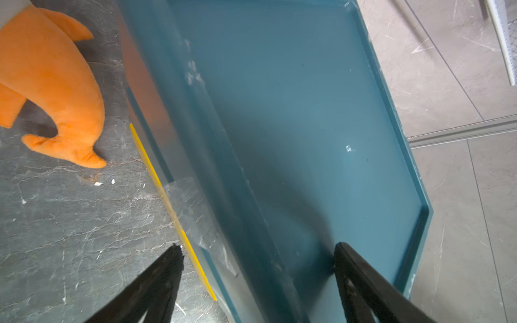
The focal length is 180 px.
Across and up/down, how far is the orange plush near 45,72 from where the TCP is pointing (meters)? left by 0.201 and up by 0.076
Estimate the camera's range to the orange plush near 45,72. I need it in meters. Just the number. 0.171
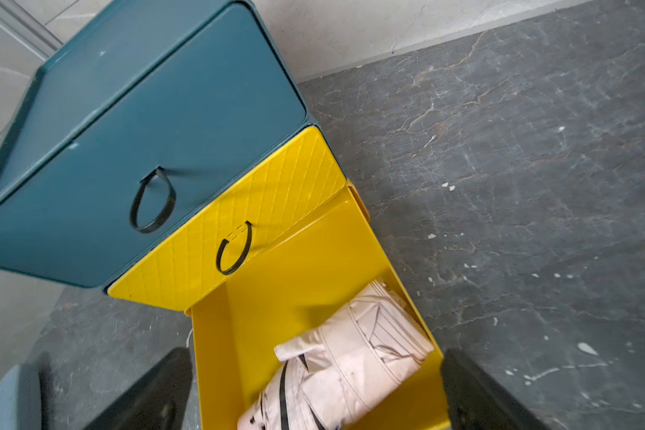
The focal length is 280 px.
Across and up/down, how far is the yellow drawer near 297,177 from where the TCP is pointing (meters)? left by 0.018 and up by 0.011
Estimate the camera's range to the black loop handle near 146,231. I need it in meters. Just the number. 0.135
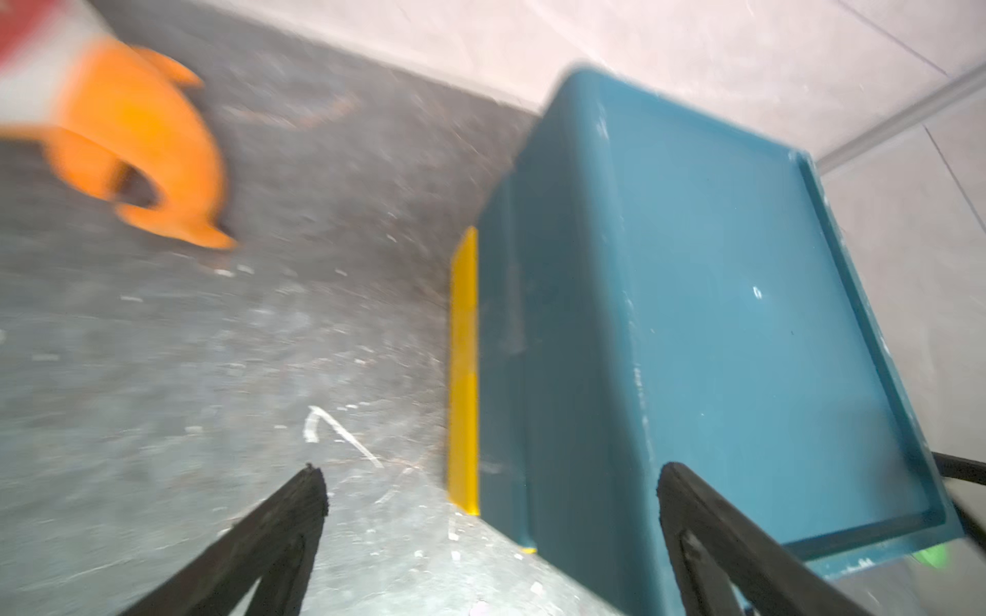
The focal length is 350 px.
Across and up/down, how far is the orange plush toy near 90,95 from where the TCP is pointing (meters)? left by 0.274 and up by 0.096
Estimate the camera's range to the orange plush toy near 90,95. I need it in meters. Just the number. 0.235
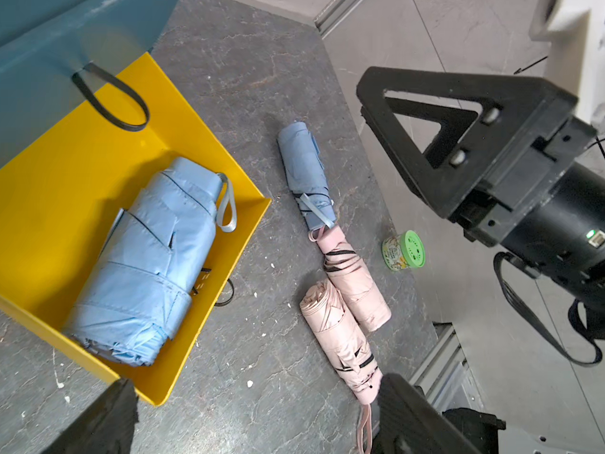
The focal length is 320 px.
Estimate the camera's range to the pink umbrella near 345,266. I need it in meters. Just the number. 0.499
